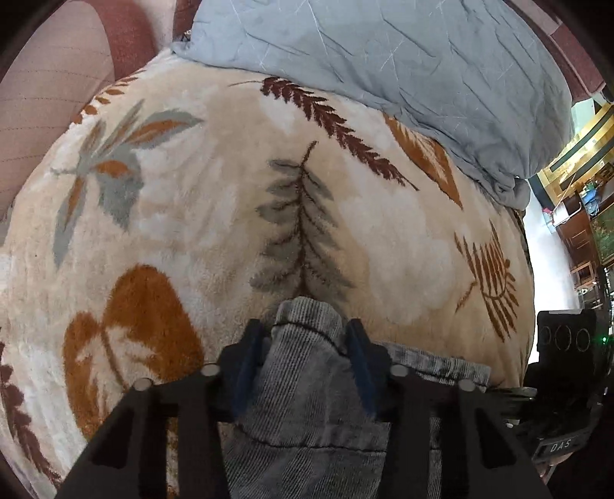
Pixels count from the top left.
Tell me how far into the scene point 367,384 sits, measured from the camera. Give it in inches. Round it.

Approx. 3 inches.

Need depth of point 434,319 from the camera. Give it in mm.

Approx. 149 millimetres.

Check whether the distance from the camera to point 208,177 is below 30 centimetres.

Yes.

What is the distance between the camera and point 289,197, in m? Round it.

Approx. 0.15 metres.

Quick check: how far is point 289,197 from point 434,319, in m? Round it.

Approx. 0.14 metres.

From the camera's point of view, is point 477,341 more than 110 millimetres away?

Yes.

